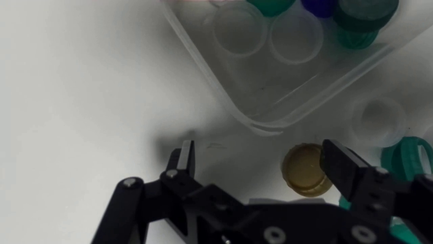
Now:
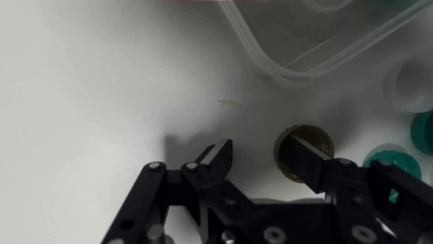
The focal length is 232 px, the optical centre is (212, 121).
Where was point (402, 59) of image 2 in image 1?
[366, 101]
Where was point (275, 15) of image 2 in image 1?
[252, 68]
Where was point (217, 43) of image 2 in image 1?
[202, 93]
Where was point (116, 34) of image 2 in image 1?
[112, 89]
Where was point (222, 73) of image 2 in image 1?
[207, 119]
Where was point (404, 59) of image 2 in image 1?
[367, 101]
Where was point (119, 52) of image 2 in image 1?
[115, 105]
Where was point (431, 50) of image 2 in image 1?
[390, 92]
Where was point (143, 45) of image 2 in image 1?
[136, 98]
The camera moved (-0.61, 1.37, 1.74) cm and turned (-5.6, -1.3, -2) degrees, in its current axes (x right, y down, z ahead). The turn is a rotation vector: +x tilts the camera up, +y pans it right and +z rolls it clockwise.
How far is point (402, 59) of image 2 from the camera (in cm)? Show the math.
Match in image 1: (366, 101)
Lens distortion: small
Without the rotation = (366, 101) rotated by (5.6, 1.3, 2) degrees = (377, 83)
Parallax in x = 377 - 402 = -25 px
Pixels from centre = 377 - 212 = 165 px
Depth = (focal length * move right - pixels from centre * move ahead) / parallax = (232 * (-0.61) - 165 * 1.74) / (-25) = (-141.52 - 287.1) / (-25) = -428.62 / (-25) = 17.1 cm
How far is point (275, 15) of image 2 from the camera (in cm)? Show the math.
Match in image 1: (252, 68)
Lens distortion: small
Without the rotation = (252, 68) rotated by (5.6, 1.3, 2) degrees = (261, 45)
Parallax in y = 45 - 15 = 30 px
Pixels from centre = 45 - 121 = -76 px
Depth = (focal length * move down - pixels from centre * move ahead) / parallax = (232 * 1.37 - (-76) * 1.74) / 30 = (317.84 - (-132.24)) / 30 = 450.08 / 30 = 15.0 cm
